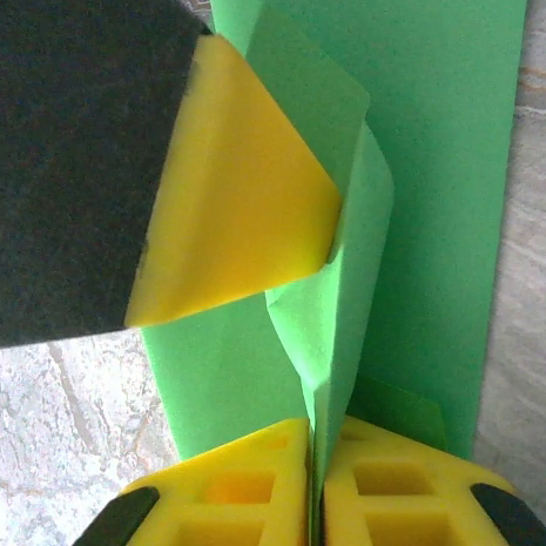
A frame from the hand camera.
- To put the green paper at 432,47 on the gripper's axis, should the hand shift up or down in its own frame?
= up
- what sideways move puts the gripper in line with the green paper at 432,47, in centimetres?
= right 2.5
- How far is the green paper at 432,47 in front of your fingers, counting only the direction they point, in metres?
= 0.037
